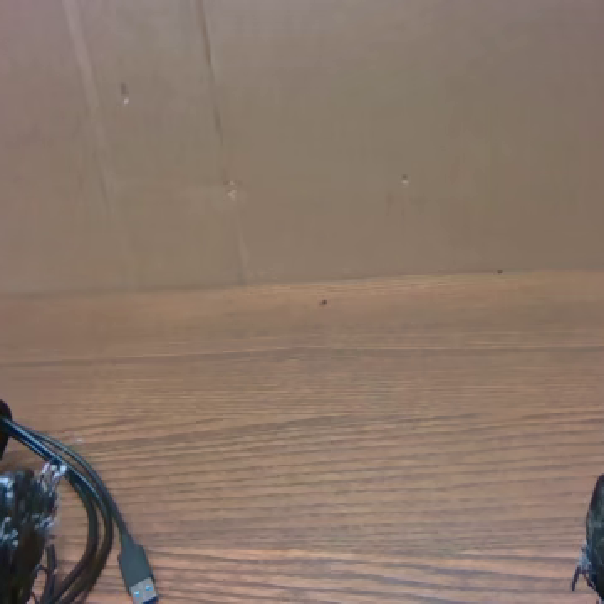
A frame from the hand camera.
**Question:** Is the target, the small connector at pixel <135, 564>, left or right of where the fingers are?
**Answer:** Left

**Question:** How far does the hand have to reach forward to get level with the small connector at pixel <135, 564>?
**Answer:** 14.0 centimetres

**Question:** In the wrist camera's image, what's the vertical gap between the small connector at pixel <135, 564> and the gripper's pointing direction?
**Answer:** Down by 18.8 centimetres

